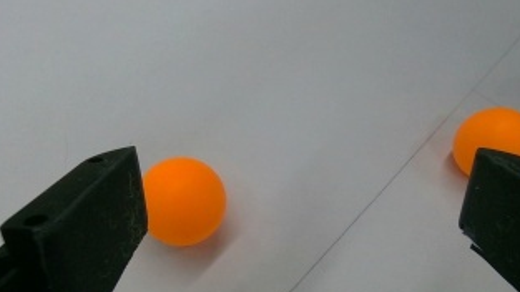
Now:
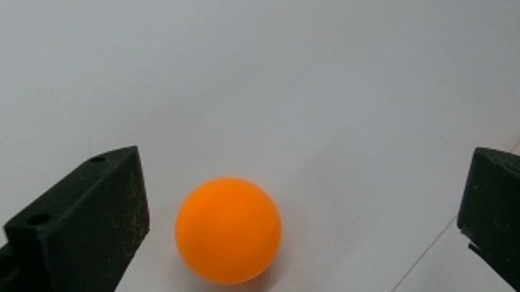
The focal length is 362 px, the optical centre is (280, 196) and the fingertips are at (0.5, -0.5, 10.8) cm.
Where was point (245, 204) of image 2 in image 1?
[195, 180]
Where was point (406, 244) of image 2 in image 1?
[340, 212]
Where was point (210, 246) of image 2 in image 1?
[162, 211]
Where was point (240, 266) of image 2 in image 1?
[188, 227]
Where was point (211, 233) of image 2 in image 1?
[164, 200]
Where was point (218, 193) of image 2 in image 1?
[171, 170]
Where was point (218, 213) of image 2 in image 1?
[172, 187]
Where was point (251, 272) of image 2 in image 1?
[200, 236]
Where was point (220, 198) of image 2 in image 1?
[172, 173]
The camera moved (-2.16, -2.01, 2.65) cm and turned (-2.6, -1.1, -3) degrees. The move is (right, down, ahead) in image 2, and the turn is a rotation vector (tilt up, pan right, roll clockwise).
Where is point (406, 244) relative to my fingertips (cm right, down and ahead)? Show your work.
Same point in image 1: (340, 212)
Lens distortion: small
With the camera's turn undone = (340, 212) rotated by (2.6, 1.1, 3) degrees = (347, 199)
Disparity in x = 347 - 406 = -59 px
Pixels from centre = 347 - 280 = 67 px
Depth = (focal length · move right - pixels from centre · move ahead) / disparity = (362 · (-2.16) - 67 · 2.65) / (-59) = (-781.92 - 177.55) / (-59) = -959.47 / (-59) = 16.3 cm
Right of the camera = (x - centre x) · depth / focal length = (406 - 280) · 16.3 / 362 = 5.7 cm
Down from the camera = (y - centre y) · depth / focal length = (244 - 196) · 16.3 / 362 = 2.2 cm
From the fingertips = (right, down, depth) - fingertips = (5.7, 2.2, 16.3) - (0.5, -0.5, 10.8) = (5.2, 2.7, 5.5) cm
If I closed now, would that point be between the fingertips? no
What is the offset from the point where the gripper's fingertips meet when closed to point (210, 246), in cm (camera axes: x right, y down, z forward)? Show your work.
Same point in image 1: (162, 211)
Lens distortion: small
With the camera's turn undone = (162, 211) rotated by (2.6, 1.1, 3) degrees = (170, 189)
Disparity in y = 189 - 246 = -57 px
Pixels from centre = 189 - 196 = -7 px
Depth = (focal length · move down - pixels from centre · move ahead) / disparity = (362 · (-2.01) - (-7) · 2.65) / (-57) = (-727.62 - (-18.55)) / (-57) = -709.07 / (-57) = 12.4 cm
Right of the camera = (x - centre x) · depth / focal length = (210 - 280) · 12.4 / 362 = -2.4 cm
Down from the camera = (y - centre y) · depth / focal length = (246 - 196) · 12.4 / 362 = 1.7 cm
From the fingertips = (right, down, depth) - fingertips = (-2.4, 1.7, 12.4) - (0.5, -0.5, 10.8) = (-2.9, 2.2, 1.6) cm
If I closed now, would that point be between the fingertips? no
